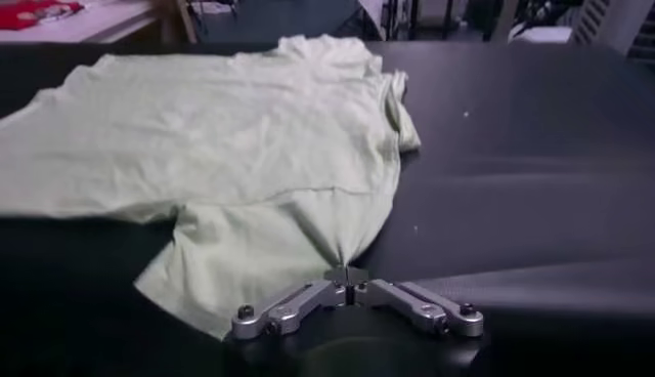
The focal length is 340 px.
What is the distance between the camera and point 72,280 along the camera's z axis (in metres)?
0.274

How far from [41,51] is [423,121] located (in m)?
0.818

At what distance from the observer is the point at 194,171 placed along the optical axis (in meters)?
0.366

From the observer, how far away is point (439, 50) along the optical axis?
0.624m

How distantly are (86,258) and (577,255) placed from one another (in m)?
0.412

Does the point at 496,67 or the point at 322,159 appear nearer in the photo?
the point at 322,159

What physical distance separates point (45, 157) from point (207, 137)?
18.9cm

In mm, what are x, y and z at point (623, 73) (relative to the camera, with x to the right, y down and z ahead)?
(457, -187, 518)

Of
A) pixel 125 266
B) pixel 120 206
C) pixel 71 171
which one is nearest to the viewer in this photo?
pixel 125 266

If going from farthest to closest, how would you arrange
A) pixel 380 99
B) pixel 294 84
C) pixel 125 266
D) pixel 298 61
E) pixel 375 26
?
pixel 375 26 > pixel 298 61 > pixel 294 84 > pixel 380 99 > pixel 125 266

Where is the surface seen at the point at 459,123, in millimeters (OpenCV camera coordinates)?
(165, -90, 428)

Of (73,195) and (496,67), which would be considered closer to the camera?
(73,195)

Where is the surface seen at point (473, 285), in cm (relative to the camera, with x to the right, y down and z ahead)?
(10.8, 6.8, 25.2)

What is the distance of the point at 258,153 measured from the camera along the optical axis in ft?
1.275

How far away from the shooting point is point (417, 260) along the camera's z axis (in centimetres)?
27.3

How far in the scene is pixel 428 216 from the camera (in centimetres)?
30.9

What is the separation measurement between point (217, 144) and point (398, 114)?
8.83 inches

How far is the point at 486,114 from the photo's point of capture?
0.443 m

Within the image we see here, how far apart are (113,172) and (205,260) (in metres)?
0.187

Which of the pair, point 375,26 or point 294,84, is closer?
point 294,84

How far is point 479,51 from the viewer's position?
2.004 ft

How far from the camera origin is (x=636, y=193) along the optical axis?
32.1 centimetres

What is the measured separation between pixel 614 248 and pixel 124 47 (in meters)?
0.884
